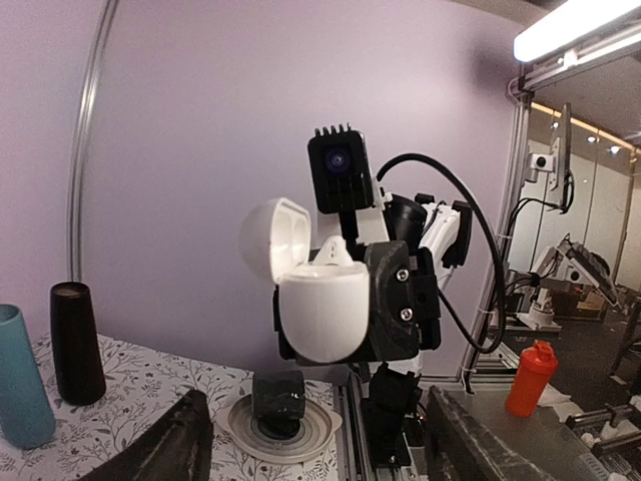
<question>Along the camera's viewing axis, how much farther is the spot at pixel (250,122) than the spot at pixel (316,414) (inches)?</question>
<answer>Around 4.3 inches, I think.</answer>
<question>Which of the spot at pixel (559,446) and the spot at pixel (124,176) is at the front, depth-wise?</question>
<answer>I'd say the spot at pixel (559,446).</answer>
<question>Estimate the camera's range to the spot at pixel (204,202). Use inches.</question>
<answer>That's 28.2 inches.</answer>
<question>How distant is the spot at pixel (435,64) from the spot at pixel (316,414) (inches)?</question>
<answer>Best guess: 30.1 inches.</answer>
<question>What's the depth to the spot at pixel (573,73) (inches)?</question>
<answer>It's about 17.3 inches away.</answer>
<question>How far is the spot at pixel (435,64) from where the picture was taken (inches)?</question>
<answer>Estimated at 26.1 inches.</answer>
